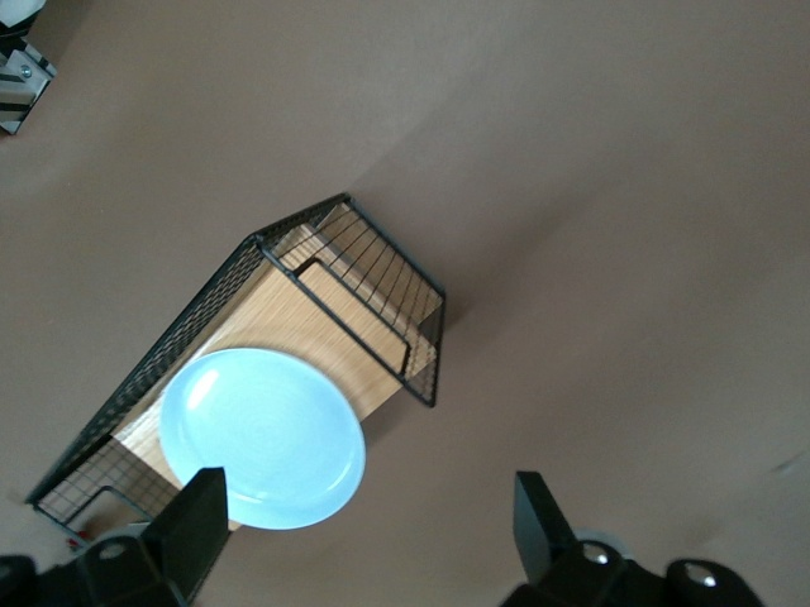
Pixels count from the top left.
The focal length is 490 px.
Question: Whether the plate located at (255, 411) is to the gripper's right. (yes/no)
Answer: No

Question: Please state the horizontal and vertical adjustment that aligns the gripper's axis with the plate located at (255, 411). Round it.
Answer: 12cm to the left, 7cm down

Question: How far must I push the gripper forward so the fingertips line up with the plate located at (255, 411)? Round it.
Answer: 26cm

